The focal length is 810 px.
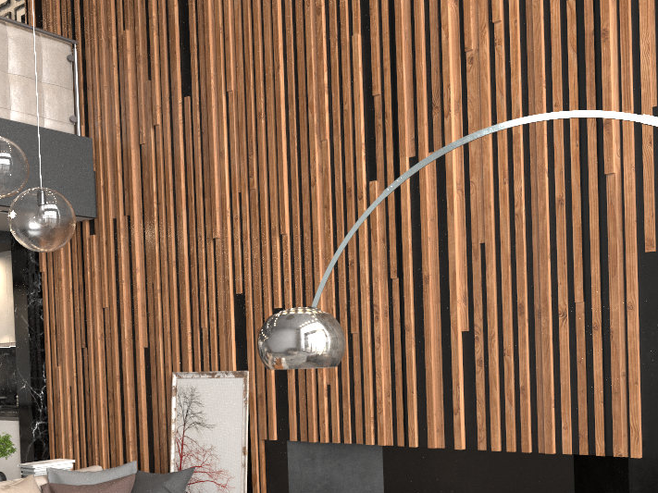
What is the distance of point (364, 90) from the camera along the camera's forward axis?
4.86m

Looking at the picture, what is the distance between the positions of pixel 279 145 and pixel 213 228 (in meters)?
0.75

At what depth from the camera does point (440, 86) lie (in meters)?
4.54

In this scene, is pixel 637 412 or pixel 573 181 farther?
pixel 573 181

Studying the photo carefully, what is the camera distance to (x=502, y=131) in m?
4.26

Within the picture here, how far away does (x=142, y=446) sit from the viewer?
5784mm

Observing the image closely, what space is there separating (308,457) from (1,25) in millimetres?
3743

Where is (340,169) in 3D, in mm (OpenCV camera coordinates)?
(66, -442, 4902)

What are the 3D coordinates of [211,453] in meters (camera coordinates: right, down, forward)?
(-0.79, 1.38, 5.29)

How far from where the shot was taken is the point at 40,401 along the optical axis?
657cm

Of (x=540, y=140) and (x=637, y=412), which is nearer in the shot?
(x=637, y=412)

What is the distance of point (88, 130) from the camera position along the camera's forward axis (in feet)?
21.2

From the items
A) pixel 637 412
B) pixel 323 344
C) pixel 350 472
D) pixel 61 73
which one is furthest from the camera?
pixel 61 73

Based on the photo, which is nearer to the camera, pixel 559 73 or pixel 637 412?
pixel 637 412

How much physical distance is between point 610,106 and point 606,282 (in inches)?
32.0

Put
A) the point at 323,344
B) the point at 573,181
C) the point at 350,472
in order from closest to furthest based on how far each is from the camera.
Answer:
the point at 323,344, the point at 573,181, the point at 350,472

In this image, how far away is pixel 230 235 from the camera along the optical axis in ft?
17.8

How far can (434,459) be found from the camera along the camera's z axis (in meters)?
4.85

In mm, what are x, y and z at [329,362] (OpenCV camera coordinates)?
(0, 404, 2817)

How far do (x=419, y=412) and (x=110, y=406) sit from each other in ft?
9.02

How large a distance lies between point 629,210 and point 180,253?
3095 millimetres

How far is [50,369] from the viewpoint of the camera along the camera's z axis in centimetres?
660

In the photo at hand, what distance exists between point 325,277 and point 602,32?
1.99m
